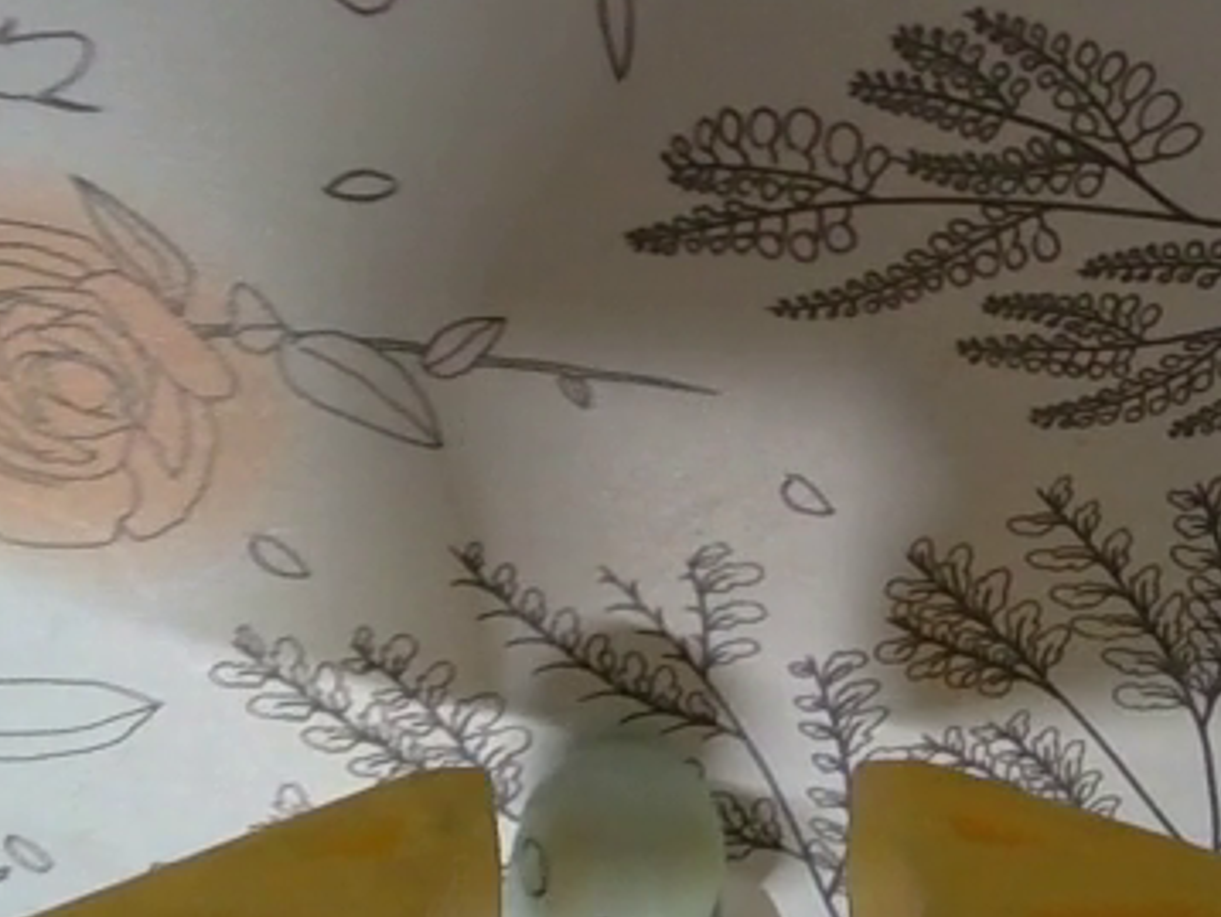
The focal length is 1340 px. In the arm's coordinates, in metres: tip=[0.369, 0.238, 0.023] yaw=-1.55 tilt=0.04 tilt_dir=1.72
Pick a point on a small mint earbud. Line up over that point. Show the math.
Small mint earbud: at (619, 874)
Where the gripper would land: (674, 823)
Gap right in the picture ≈ -0.004 m
Gap up in the picture ≈ -0.002 m
Picture right, in the arm's axes = (cos(yaw), sin(yaw)) = (cos(-1.55), sin(-1.55)) = (0.021, -1.000)
Picture up, in the arm's axes = (-sin(yaw), cos(yaw)) = (1.000, 0.021)
Move = gap right × picture right + gap up × picture up = -0.004 × (0.021, -1.000) + (-0.002) × (1.000, 0.021) = (-0.002, 0.004) m
New position = tip + move = (0.369, 0.238) + (-0.002, 0.004) = (0.367, 0.242) m
Length of the move = √((-0.002)² + 0.004²) = 0.004 m
Lined up already (within 0.02 m)? 0.004 < 0.02, so yes
